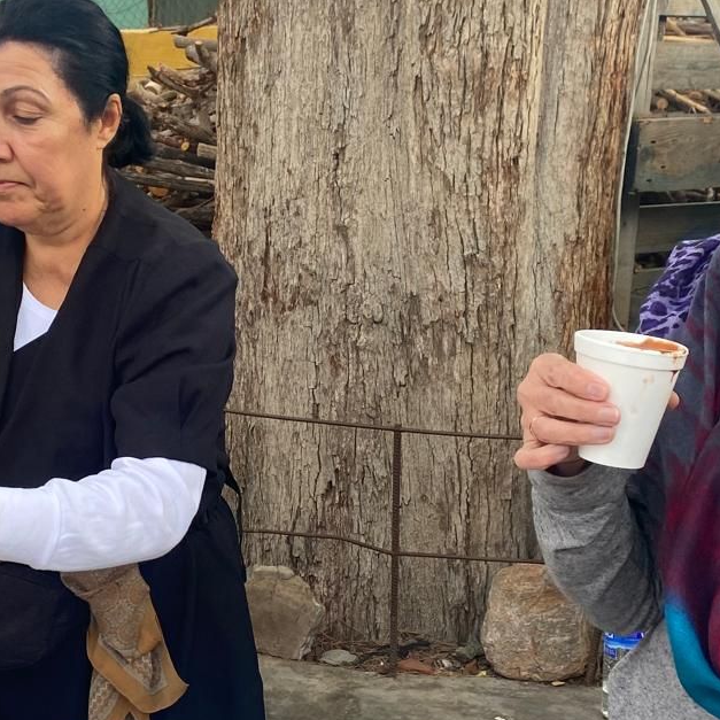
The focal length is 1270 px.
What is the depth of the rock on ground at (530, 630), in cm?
302.3
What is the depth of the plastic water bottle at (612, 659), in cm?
289.9
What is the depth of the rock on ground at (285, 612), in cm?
312.3
